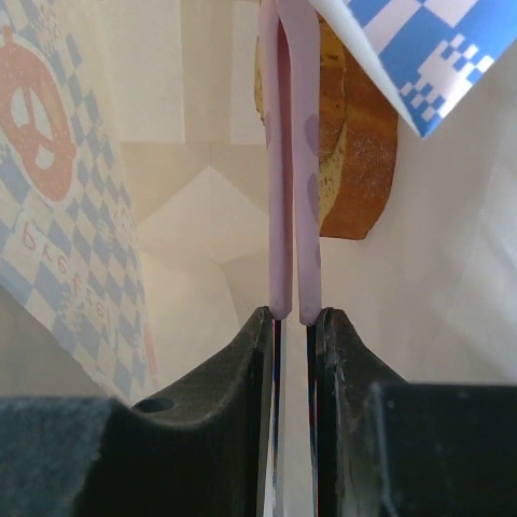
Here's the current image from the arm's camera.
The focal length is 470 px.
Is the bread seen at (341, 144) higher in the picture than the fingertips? Yes.
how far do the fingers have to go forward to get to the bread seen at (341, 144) Around 8.1 centimeters forward.
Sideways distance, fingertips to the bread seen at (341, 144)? From here, 1.7 centimeters right.
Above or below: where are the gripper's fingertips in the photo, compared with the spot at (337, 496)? In the photo, the gripper's fingertips are above the spot at (337, 496).
